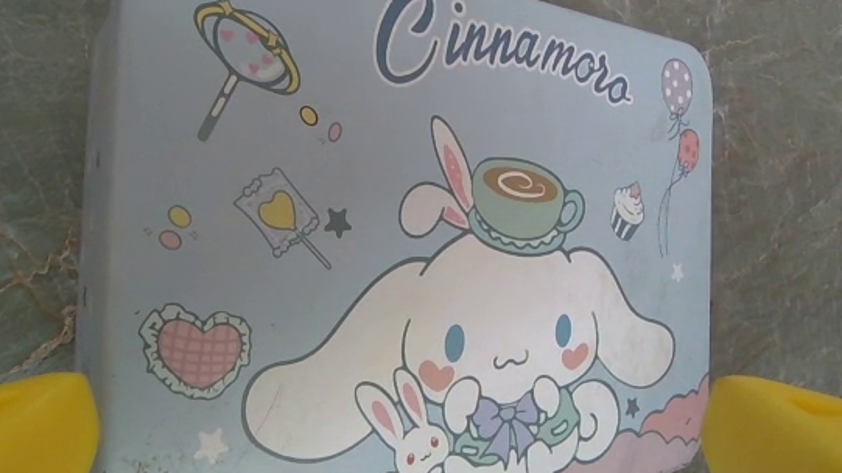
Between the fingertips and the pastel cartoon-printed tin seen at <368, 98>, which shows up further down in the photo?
The fingertips.

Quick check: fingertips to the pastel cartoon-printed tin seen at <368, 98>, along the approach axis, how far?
5.1 cm.

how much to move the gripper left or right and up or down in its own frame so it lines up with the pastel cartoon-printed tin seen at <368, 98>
Left 0.7 cm / up 3.2 cm.

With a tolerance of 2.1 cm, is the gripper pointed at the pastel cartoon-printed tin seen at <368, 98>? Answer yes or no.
No.

